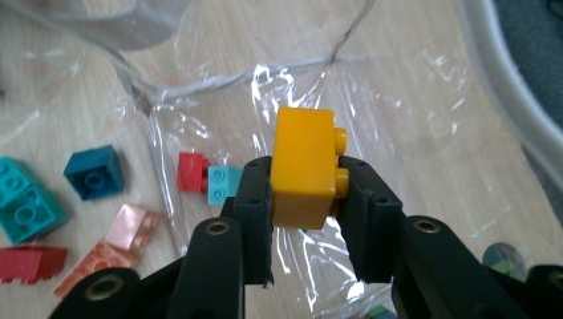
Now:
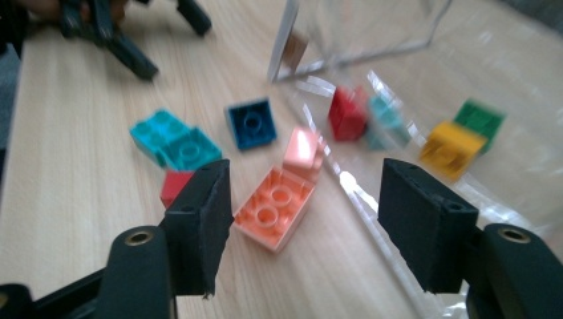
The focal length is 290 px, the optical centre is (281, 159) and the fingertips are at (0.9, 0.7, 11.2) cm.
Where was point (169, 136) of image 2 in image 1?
[7, 193]
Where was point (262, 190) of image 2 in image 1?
[84, 264]
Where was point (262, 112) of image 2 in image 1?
[103, 172]
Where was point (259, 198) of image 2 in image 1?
[81, 270]
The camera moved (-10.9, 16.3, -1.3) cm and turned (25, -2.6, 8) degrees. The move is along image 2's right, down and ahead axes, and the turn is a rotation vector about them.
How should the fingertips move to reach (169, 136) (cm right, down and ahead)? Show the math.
Same point in image 1: (7, 193)
Lens distortion: small
Corrected for the turn = (7, 193) rotated by (-25, 2.6, -8) degrees = (-2, 379)
Parallax in y = 379 - 136 = 243 px
Pixels from centre = 379 - 159 = 220 px
Depth = (focal length * move down - pixels from centre * move ahead) / parallax = (290 * 16.3 - 220 * (-1.3)) / 243 = (4727 - (-286)) / 243 = 5013 / 243 = 20.6 cm
Right of the camera = (x - centre x) * depth / focal length = (169 - 281) * 20.6 / 290 = -8.0 cm
Down from the camera = (y - centre y) * depth / focal length = (136 - 159) * 20.6 / 290 = -1.6 cm
From the fingertips = (right, down, depth) - fingertips = (-8.0, -1.6, 20.6) - (0.9, 0.7, 11.2) = (-8.9, -2.3, 9.4) cm
Would the fingertips close on that exact spot? no
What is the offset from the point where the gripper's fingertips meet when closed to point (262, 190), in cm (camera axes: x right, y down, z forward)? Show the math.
Same point in image 1: (84, 264)
Lens distortion: small
Corrected for the turn = (84, 264) rotated by (-25, 2.6, -8) degrees = (70, 479)
Parallax in y = 479 - 190 = 289 px
Pixels from centre = 479 - 159 = 320 px
Depth = (focal length * move down - pixels from centre * move ahead) / parallax = (290 * 16.3 - 320 * (-1.3)) / 289 = (4727 - (-416)) / 289 = 5143 / 289 = 17.8 cm
Right of the camera = (x - centre x) * depth / focal length = (262 - 281) * 17.8 / 290 = -1.2 cm
Down from the camera = (y - centre y) * depth / focal length = (190 - 159) * 17.8 / 290 = 1.9 cm
From the fingertips = (right, down, depth) - fingertips = (-1.2, 1.9, 17.8) - (0.9, 0.7, 11.2) = (-2.1, 1.2, 6.6) cm
Would the fingertips close on that exact spot? no
